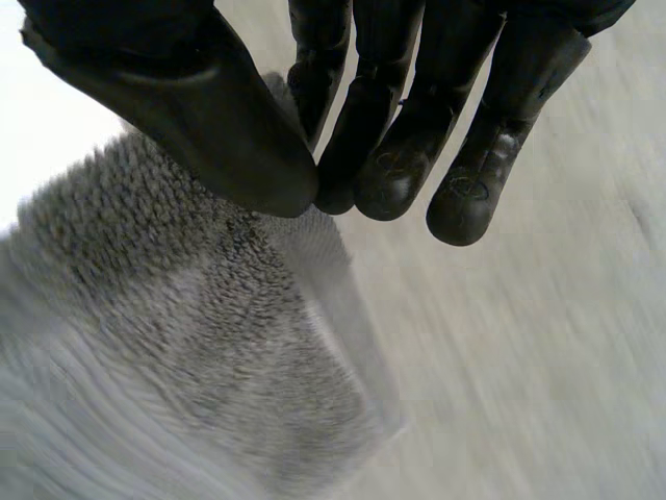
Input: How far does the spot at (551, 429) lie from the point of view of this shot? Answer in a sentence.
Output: The z-distance from the camera to the spot at (551, 429) is 50.1 centimeters.
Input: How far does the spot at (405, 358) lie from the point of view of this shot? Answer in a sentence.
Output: The z-distance from the camera to the spot at (405, 358) is 52.7 centimeters.
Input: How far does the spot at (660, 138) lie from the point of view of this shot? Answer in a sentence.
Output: The z-distance from the camera to the spot at (660, 138) is 48.7 centimeters.
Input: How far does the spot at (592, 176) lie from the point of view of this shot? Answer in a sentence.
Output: The z-distance from the camera to the spot at (592, 176) is 49.3 centimeters.
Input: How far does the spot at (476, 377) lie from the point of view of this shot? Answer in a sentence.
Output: The z-distance from the camera to the spot at (476, 377) is 51.4 centimeters.
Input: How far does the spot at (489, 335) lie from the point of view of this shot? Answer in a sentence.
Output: The z-distance from the camera to the spot at (489, 335) is 51.2 centimeters.
